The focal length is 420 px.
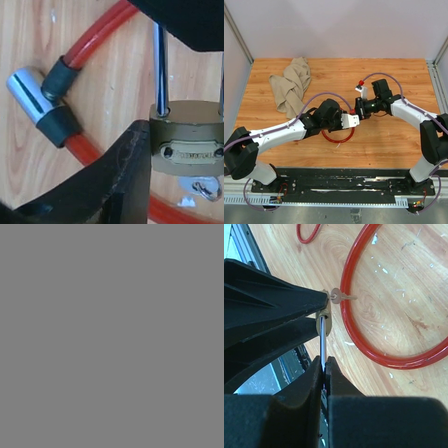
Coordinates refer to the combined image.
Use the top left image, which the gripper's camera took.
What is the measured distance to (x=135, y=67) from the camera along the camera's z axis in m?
0.276

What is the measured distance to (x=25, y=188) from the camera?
0.358 metres

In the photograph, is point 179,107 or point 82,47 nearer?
point 179,107

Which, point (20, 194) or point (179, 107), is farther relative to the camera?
point (20, 194)

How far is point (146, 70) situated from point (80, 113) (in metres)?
0.065

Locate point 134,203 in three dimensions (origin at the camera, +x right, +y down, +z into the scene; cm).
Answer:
(0.5, 1.8, 8.5)

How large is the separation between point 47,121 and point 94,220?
0.770 ft

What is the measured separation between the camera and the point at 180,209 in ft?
0.904

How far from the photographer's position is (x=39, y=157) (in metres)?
0.343

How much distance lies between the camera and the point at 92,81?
0.980ft

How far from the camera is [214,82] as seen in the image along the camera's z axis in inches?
9.62

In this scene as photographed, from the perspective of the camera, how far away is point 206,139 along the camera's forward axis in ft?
0.450

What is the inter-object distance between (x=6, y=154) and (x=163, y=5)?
0.928 ft

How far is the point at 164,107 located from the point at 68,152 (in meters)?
0.193

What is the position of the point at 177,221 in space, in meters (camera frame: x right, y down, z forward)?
(0.042, 0.070, 0.271)

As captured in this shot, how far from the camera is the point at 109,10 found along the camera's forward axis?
0.268 m
